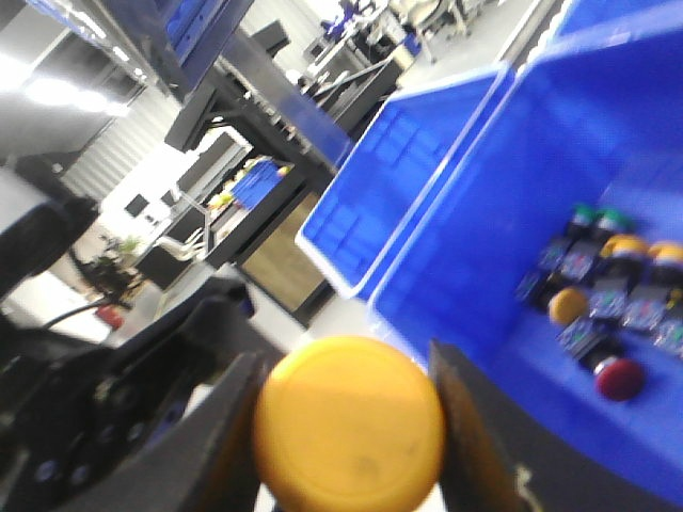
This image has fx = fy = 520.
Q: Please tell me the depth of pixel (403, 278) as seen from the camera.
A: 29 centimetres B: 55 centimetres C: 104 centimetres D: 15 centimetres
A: B
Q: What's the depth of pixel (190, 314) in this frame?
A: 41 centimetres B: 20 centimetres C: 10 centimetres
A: B
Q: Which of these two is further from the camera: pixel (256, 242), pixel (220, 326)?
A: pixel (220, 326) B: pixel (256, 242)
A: B
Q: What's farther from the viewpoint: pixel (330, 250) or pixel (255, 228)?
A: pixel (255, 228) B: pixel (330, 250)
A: A
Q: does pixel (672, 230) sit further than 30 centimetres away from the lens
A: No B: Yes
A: B
